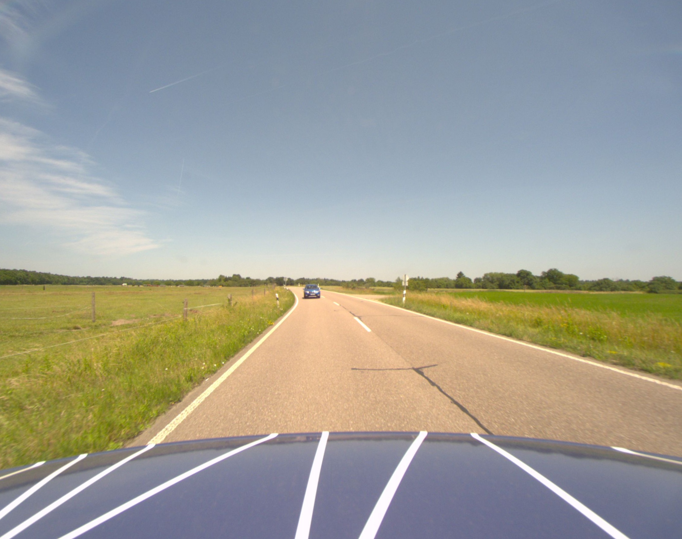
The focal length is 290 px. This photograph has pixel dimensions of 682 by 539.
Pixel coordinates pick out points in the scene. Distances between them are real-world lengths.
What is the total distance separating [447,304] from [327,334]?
29.4ft

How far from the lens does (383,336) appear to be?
897cm

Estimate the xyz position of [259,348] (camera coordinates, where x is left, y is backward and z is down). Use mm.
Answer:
(2214, -7556, 2108)

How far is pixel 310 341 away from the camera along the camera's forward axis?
27.8 ft

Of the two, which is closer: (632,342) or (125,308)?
(632,342)

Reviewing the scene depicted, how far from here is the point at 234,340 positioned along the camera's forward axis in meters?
8.37

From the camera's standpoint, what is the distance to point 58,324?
514 inches

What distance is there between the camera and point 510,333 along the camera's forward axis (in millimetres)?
8527

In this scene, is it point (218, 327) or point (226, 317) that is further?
point (226, 317)

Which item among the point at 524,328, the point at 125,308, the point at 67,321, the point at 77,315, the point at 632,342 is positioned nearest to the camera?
the point at 632,342

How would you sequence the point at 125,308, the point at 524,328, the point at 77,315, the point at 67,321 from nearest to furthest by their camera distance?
the point at 524,328
the point at 67,321
the point at 77,315
the point at 125,308

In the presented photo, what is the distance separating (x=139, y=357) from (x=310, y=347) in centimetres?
394

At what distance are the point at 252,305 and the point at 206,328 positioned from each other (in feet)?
27.2

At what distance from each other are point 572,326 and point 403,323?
17.0ft

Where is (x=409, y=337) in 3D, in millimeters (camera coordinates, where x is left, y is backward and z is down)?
(-2047, -8784, 2059)

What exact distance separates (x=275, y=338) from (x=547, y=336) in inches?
303

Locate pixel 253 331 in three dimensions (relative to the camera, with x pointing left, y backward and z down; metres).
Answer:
(2.85, -9.16, 2.01)

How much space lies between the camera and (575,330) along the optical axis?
8.49 meters

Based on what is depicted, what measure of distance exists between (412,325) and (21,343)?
557 inches

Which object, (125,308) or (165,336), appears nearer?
(165,336)

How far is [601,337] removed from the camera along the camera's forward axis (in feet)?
24.7

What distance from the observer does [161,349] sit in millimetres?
6856

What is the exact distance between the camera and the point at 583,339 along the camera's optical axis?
7849mm
